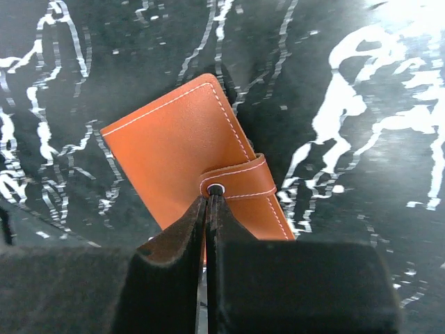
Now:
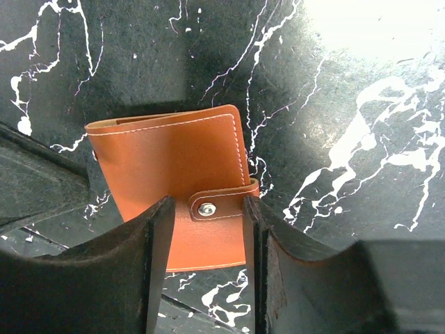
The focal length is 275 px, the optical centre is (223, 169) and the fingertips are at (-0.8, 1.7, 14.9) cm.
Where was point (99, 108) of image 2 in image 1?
[96, 106]
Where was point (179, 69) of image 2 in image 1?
[154, 57]
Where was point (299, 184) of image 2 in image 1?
[288, 162]
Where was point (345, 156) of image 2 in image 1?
[333, 126]
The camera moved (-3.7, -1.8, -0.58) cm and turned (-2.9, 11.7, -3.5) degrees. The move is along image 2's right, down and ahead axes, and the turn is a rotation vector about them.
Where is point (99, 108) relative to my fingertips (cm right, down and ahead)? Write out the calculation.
In image 1: (96, 106)
Lens distortion: small
With the camera's turn undone = (96, 106) rotated by (2.9, -11.7, 3.5) degrees = (22, 71)
Disparity in x = 22 - 99 = -77 px
Pixels from centre = 22 - 223 = -201 px
Depth = (focal length × move right - pixels from centre × move ahead) / disparity = (275 × (-3.7) - (-201) × (-0.58)) / (-77) = (-1017.5 - 116.58) / (-77) = -1134.08 / (-77) = 14.7 cm
Right of the camera = (x - centre x) × depth / focal length = (99 - 223) × 14.7 / 275 = -6.6 cm
Down from the camera = (y - centre y) × depth / focal length = (108 - 169) × 14.7 / 275 = -3.3 cm
From the fingertips = (right, down, depth) - fingertips = (-6.6, -3.3, 14.7) - (-0.8, 1.7, 14.9) = (-5.8, -5.0, -0.2) cm
Would the fingertips close on that exact spot? no
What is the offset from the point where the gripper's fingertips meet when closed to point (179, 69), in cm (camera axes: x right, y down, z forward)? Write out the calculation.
In image 1: (154, 57)
Lens distortion: small
With the camera's turn undone = (154, 57) rotated by (2.9, -11.7, 3.5) degrees = (96, 25)
Disparity in x = 96 - 179 = -83 px
Pixels from centre = 96 - 223 = -127 px
Depth = (focal length × move right - pixels from centre × move ahead) / disparity = (275 × (-3.7) - (-127) × (-0.58)) / (-83) = (-1017.5 - 73.66) / (-83) = -1091.16 / (-83) = 13.1 cm
Right of the camera = (x - centre x) × depth / focal length = (179 - 223) × 13.1 / 275 = -2.1 cm
Down from the camera = (y - centre y) × depth / focal length = (69 - 169) × 13.1 / 275 = -4.8 cm
From the fingertips = (right, down, depth) - fingertips = (-2.1, -4.8, 13.1) - (-0.8, 1.7, 14.9) = (-1.3, -6.5, -1.8) cm
Would the fingertips close on that exact spot? no
